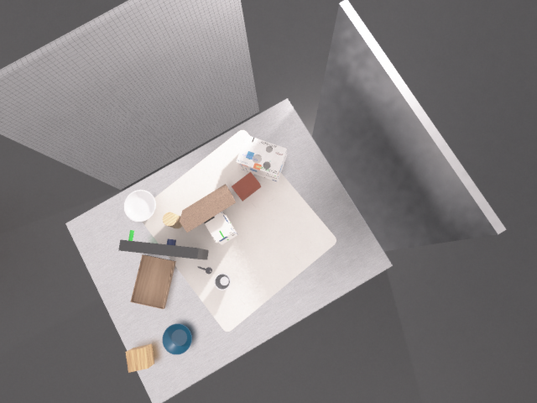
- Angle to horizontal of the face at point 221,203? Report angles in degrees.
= 22
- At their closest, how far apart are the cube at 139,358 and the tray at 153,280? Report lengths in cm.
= 10
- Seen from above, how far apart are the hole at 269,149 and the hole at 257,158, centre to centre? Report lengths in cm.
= 4
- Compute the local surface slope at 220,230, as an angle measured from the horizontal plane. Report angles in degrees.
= 0
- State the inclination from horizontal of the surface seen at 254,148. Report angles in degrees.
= 0
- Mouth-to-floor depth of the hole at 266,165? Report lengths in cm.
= 2
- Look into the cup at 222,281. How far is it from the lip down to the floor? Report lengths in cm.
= 4
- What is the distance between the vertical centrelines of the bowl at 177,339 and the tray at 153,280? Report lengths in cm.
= 17
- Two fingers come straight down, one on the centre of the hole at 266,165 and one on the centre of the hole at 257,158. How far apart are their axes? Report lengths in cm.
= 3
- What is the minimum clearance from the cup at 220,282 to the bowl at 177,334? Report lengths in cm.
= 14
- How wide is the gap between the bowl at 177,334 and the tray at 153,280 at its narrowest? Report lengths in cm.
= 5
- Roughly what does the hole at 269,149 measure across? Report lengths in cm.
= 2
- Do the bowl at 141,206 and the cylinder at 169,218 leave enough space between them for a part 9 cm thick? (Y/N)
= N.
